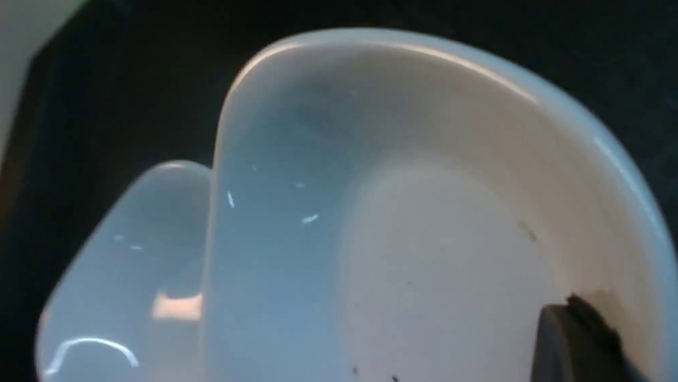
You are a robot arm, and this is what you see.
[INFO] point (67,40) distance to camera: 34.8 cm
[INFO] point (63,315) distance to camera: 28.6 cm
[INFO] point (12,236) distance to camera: 32.9 cm
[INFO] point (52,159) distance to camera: 34.2 cm
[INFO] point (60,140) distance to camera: 34.4 cm
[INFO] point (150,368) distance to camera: 27.7 cm
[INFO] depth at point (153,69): 33.5 cm
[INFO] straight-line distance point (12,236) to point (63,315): 7.1 cm
